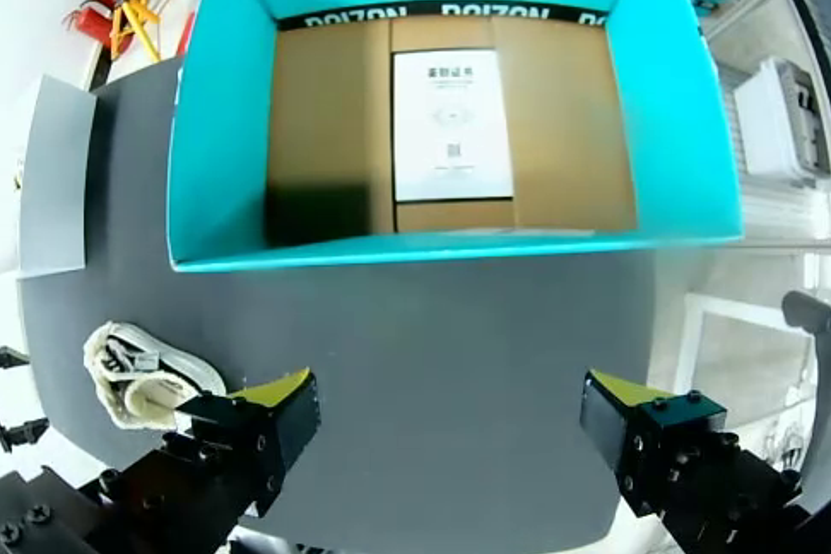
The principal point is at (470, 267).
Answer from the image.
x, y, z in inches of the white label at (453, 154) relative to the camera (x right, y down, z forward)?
[0.0, -3.8, 13.7]
